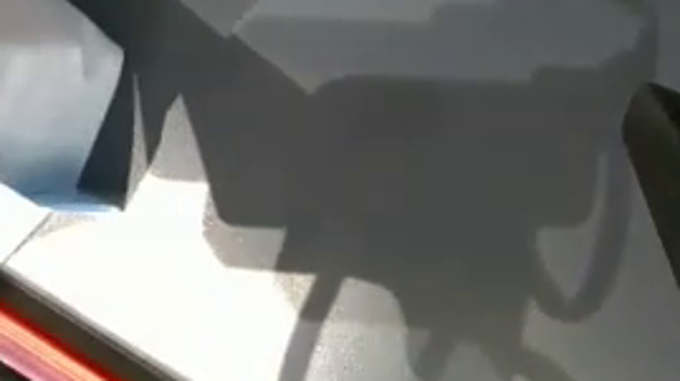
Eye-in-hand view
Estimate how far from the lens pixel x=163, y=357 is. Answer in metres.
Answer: 0.196 metres
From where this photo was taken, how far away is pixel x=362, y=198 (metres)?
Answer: 0.190 metres
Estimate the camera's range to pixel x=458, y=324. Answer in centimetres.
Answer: 19.3 centimetres
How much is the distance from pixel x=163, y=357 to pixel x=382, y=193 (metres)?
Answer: 0.065 metres
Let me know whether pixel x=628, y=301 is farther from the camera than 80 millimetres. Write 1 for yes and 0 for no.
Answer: 1
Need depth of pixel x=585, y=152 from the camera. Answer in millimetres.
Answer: 189 millimetres
